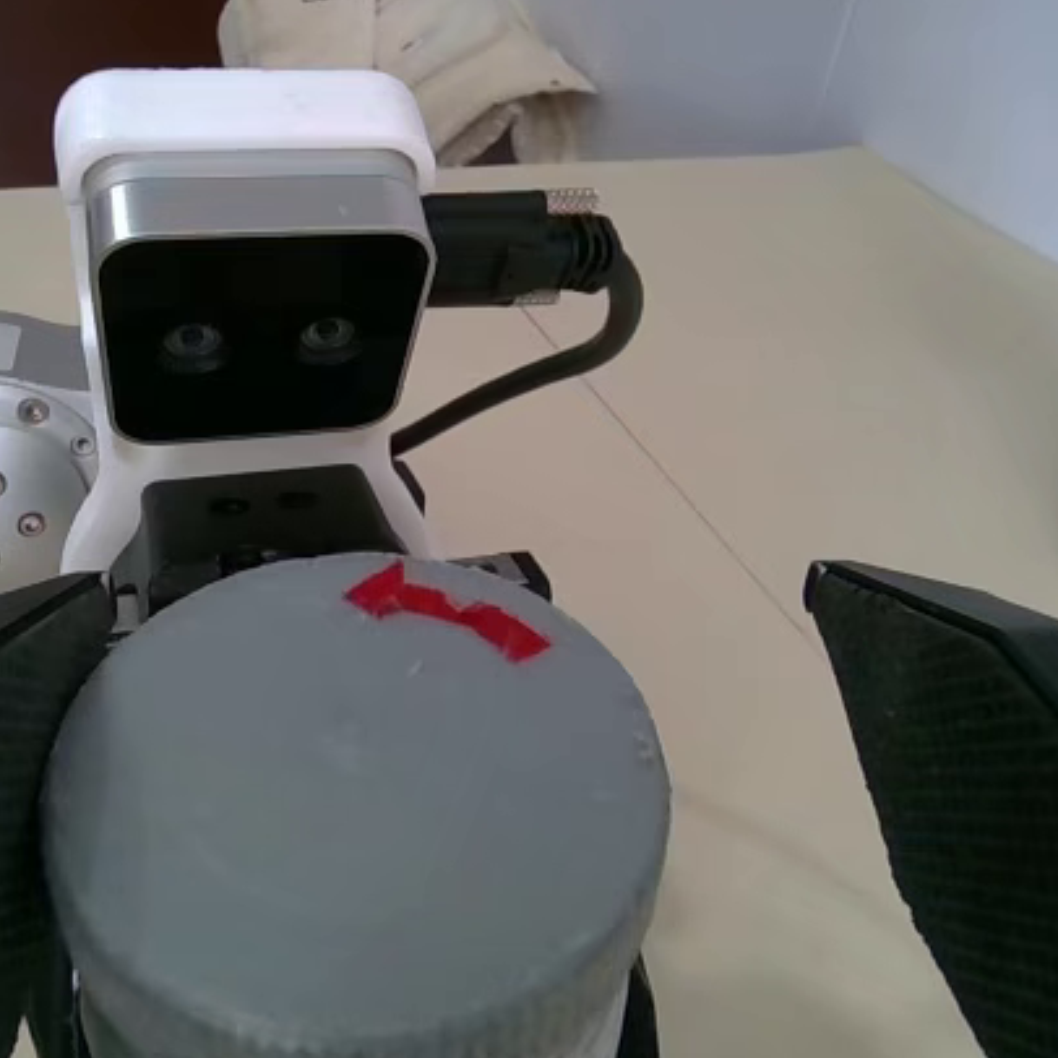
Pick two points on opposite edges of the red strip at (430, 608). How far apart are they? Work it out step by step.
True size ≈ 1.7 cm
Edge pixels: (366, 579), (532, 655)
Size in the image = sqrt((532 - 366)^2 + (655 - 579)^2) = 183 px
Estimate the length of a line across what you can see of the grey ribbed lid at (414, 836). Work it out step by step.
True size ≈ 4.5 cm
Edge pixels: (45, 836), (665, 836)
Size in the image = 665 - 45 = 620 px
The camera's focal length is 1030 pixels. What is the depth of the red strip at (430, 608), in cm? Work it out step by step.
Distance = focal length * true size / size in the image = 1030 * 1.7 / 183 = 9.6 cm
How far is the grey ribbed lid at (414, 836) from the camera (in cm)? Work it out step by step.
Distance = focal length * true size / size in the image = 1030 * 4.5 / 620 = 7.5 cm
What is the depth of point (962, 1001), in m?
0.077
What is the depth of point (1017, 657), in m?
0.072
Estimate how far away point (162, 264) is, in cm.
11.6
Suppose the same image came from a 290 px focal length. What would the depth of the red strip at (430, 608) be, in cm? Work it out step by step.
Distance = focal length * true size / size in the image = 290 * 1.7 / 183 = 2.7 cm
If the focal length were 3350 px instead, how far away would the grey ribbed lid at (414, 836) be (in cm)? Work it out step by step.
Distance = focal length * true size / size in the image = 3350 * 4.5 / 620 = 24.3 cm
